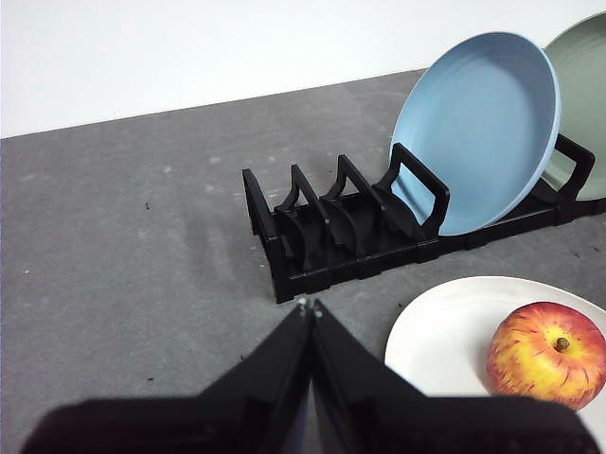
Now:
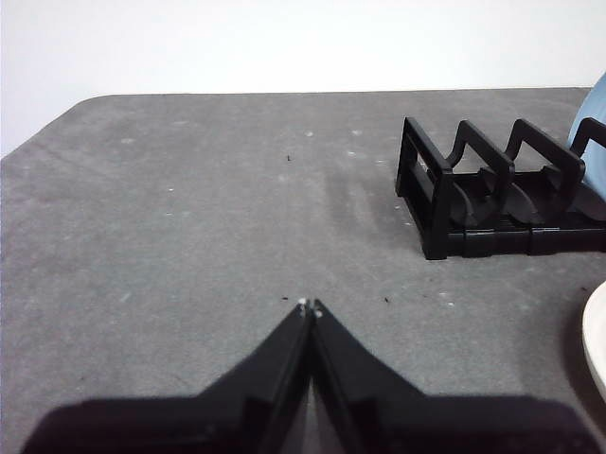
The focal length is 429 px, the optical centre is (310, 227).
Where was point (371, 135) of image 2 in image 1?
[228, 161]
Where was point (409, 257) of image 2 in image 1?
[262, 305]
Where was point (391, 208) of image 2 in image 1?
[247, 250]
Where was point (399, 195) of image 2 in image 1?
[254, 233]
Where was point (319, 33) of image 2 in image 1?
[161, 53]
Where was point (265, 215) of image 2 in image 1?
[127, 284]
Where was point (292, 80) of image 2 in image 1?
[144, 102]
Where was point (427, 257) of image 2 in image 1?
[277, 301]
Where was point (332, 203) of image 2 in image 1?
[192, 256]
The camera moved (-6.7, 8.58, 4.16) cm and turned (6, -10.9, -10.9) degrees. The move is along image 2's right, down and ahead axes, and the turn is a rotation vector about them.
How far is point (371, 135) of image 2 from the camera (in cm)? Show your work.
Same point in image 1: (228, 161)
Lens distortion: small
With the camera's turn undone = (228, 161) rotated by (-6, 10.9, 10.9) degrees = (320, 201)
Parallax in y = 201 - 135 = 66 px
Pixels from centre = 201 - 227 = -26 px
Depth = (focal length · move down - pixels from centre · move ahead) / parallax = (429 · 8.58 - (-26) · 4.16) / 66 = (3680.82 - (-108.16)) / 66 = 3788.98 / 66 = 57.4 cm
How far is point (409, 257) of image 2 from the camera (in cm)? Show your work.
Same point in image 1: (262, 305)
Lens distortion: small
With the camera's turn undone = (262, 305) rotated by (-6, 10.9, 10.9) degrees = (325, 349)
Parallax in y = 349 - 257 = 92 px
Pixels from centre = 349 - 227 = 122 px
Depth = (focal length · move down - pixels from centre · move ahead) / parallax = (429 · 8.58 - 122 · 4.16) / 92 = (3680.82 - 507.52) / 92 = 3173.3 / 92 = 34.5 cm
